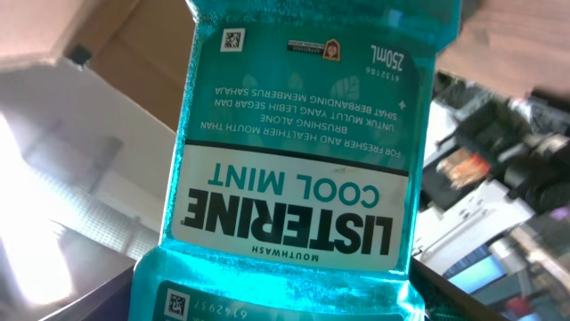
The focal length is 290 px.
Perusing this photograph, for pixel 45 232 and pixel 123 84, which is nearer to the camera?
pixel 123 84

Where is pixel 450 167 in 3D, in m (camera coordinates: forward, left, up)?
(2.837, -1.659, -0.075)

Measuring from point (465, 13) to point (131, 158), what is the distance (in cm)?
247.0

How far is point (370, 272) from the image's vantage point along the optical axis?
7.4 centimetres

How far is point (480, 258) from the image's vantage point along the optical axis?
5.472 feet

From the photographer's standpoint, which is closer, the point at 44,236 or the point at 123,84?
the point at 123,84

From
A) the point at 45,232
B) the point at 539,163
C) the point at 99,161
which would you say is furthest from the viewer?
the point at 99,161

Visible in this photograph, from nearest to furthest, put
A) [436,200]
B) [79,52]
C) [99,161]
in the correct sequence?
[79,52]
[99,161]
[436,200]

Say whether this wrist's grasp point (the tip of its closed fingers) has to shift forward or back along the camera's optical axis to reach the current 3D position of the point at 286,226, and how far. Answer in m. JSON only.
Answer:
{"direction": "back", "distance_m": 0.023}

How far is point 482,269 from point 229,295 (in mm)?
2116

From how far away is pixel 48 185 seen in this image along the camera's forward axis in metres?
1.815

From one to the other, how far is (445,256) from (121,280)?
20.93 inches

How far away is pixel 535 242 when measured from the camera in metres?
1.386

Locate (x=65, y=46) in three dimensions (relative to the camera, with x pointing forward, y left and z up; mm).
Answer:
(795, 603, 314)

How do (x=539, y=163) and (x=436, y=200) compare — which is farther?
(x=436, y=200)

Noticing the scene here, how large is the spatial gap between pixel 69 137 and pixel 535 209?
2.746m

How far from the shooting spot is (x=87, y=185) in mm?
2039

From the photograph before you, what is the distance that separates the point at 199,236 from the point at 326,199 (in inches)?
1.34

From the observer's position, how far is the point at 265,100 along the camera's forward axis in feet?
0.241

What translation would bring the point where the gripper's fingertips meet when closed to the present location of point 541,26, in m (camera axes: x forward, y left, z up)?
(0.308, -0.363, 0.222)

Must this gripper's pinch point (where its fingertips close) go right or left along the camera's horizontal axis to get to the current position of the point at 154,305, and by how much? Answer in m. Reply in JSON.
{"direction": "left", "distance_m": 0.031}

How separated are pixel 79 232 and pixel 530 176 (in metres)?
2.112

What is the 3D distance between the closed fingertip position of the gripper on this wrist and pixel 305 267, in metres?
0.026

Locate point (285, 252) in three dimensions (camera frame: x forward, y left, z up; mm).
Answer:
(71, -1, -23)

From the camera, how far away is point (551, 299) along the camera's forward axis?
162.0 cm

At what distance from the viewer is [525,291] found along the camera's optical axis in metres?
1.671

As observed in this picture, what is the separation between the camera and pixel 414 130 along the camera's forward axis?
0.263 feet
